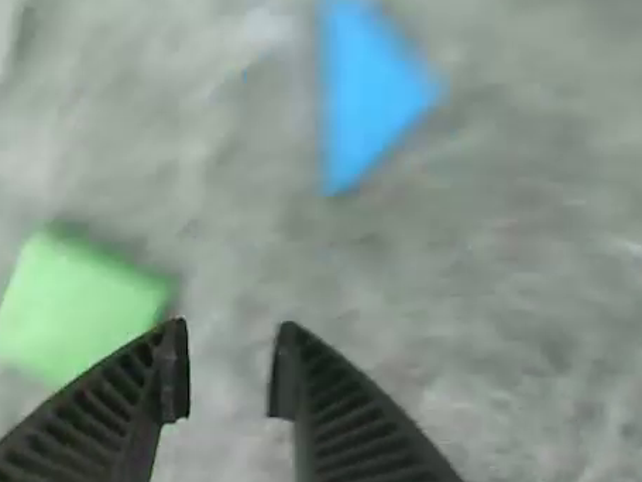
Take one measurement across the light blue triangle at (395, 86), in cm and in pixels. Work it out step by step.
Physical span: about 3.1 cm
Edge pixels: (318, 88), (439, 85)
Span in the image = sqrt((439 - 318)^2 + (88 - 85)^2) = 121 px
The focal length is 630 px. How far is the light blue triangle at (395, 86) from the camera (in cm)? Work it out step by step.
Depth = focal length * physical span / span in the image = 630 * 3.1 / 121 = 16.1 cm
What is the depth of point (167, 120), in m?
0.155
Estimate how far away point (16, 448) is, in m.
0.090
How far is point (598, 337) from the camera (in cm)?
17.4
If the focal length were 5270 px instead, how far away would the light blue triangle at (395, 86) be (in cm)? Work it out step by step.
Depth = focal length * physical span / span in the image = 5270 * 3.1 / 121 = 135.0 cm
